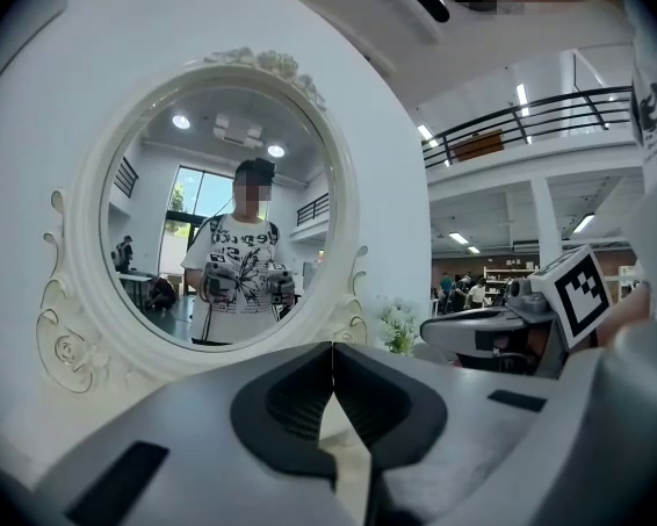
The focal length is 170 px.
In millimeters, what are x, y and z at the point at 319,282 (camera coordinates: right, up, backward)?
(-18, -41, -358)

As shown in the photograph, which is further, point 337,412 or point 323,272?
point 323,272

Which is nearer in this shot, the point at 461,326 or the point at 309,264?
the point at 461,326

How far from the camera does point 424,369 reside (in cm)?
6.7

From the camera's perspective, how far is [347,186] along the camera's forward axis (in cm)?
38.9

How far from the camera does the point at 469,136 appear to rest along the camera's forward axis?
83.66 inches

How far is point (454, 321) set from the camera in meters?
0.157

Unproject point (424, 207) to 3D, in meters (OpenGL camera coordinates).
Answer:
(0.491, 0.285, -0.806)

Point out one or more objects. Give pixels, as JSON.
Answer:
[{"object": "mirror", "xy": [223, 206]}]

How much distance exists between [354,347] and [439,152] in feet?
11.574

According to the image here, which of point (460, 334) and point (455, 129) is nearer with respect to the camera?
point (460, 334)

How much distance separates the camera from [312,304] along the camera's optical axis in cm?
34.0

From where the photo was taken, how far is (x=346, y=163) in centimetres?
38.9

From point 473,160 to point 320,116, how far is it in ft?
9.066

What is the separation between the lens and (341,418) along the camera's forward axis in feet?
0.785

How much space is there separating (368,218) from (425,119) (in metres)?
5.199

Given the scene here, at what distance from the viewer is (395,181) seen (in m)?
0.603

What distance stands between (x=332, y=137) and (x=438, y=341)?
0.458 meters
